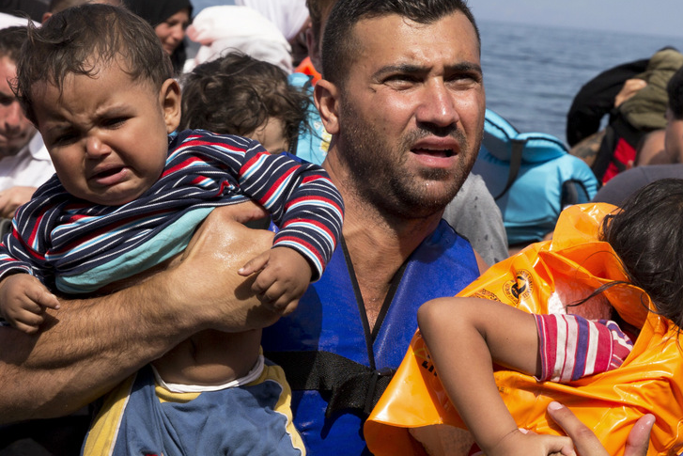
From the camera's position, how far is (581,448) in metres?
1.95

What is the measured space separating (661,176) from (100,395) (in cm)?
291

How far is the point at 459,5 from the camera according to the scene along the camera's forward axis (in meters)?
2.39

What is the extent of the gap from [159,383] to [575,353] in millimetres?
766

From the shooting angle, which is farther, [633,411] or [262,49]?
[262,49]

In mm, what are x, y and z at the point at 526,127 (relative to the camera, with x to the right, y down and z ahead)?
(3954, -2139, 24938)

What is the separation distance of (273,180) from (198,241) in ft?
0.62

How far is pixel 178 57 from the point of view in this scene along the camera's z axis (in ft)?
26.6

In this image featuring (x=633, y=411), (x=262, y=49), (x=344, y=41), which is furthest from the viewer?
(x=262, y=49)

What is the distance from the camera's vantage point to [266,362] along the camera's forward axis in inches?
87.0

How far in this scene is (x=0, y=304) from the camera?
85.8 inches

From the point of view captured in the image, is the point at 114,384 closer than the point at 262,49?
Yes

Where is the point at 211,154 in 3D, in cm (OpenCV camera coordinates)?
(-26, -14, 226)

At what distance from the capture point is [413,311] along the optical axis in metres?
2.34

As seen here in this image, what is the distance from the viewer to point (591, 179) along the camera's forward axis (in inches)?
220

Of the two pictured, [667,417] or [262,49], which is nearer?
[667,417]

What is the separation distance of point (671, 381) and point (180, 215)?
95 centimetres

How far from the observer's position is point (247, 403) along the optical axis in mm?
2092

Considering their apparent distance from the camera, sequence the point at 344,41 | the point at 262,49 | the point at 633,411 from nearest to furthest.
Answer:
the point at 633,411, the point at 344,41, the point at 262,49

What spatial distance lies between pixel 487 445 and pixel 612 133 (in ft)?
18.2

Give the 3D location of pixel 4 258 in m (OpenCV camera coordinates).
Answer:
(-0.66, 0.06, 2.22)

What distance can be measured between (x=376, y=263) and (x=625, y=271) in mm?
493

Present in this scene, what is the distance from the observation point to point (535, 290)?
2.21 metres
